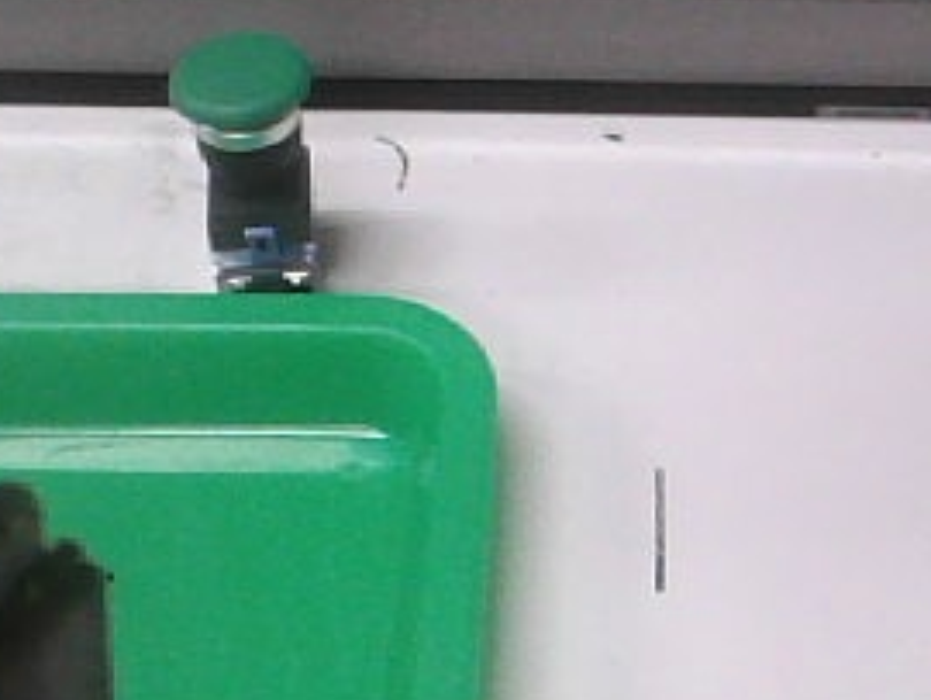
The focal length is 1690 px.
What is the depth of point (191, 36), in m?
0.555
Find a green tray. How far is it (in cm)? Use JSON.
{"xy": [270, 463], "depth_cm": 45.0}
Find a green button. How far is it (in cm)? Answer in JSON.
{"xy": [246, 81], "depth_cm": 45.7}
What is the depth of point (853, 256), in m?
0.515
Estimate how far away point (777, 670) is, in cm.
40.7
